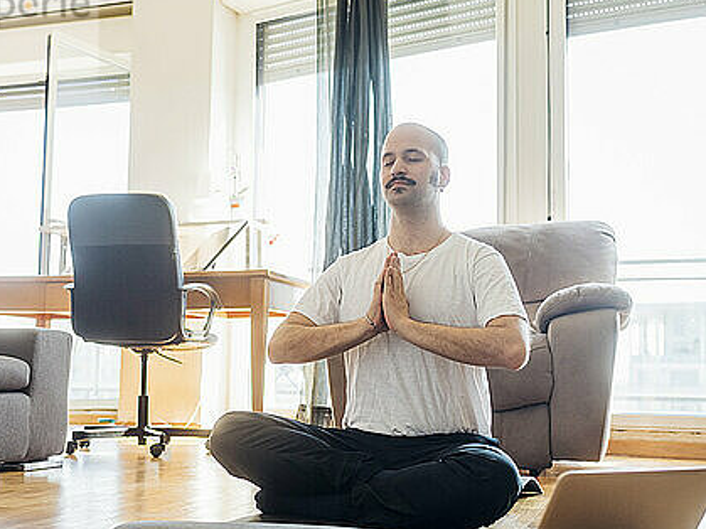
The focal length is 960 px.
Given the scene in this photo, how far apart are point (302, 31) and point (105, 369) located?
2.63 metres

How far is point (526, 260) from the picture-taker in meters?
3.97

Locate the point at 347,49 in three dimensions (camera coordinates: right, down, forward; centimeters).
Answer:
(-3, -113, 511)

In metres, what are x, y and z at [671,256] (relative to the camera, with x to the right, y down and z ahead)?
(1.53, -0.04, 4.65)

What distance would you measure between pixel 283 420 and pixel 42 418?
166 centimetres

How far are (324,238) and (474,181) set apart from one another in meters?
0.87

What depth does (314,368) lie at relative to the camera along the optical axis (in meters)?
4.80

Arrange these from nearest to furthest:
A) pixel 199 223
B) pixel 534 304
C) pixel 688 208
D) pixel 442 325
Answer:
pixel 442 325
pixel 534 304
pixel 688 208
pixel 199 223

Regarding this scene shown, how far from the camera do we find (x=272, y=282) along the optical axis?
14.1 ft

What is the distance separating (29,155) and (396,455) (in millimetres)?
5743

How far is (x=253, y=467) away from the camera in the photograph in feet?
6.92

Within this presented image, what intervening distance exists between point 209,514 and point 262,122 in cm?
392

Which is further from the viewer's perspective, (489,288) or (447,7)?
(447,7)

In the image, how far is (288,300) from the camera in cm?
448

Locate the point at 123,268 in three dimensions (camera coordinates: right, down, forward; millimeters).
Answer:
(-940, 17, 3955)

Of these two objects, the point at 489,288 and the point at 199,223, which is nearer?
the point at 489,288

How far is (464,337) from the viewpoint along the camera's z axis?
2040mm

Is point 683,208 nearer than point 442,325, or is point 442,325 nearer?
point 442,325

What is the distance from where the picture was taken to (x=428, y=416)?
2112 mm

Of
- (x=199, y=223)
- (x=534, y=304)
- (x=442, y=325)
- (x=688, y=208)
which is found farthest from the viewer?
(x=199, y=223)

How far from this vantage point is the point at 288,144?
5.83 metres

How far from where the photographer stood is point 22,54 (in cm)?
681

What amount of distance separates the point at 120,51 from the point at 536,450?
4.35 metres
